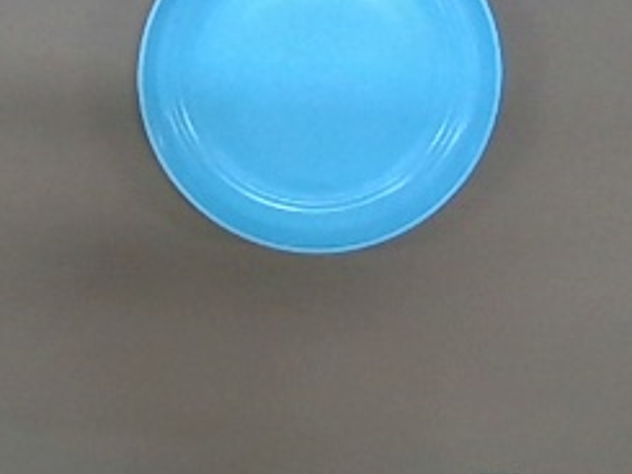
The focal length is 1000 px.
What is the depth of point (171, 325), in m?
0.601
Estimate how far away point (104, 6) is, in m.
0.558
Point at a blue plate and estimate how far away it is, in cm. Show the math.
Pixel: (318, 65)
Edges: (140, 74), (501, 74)
Size in the image = 501 - 140 = 361 px
Real size ≈ 19.7 cm
Distance = focal length × real size / size in the image = 1000 × 19.7 / 361 = 54.6 cm
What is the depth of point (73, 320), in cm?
60.0
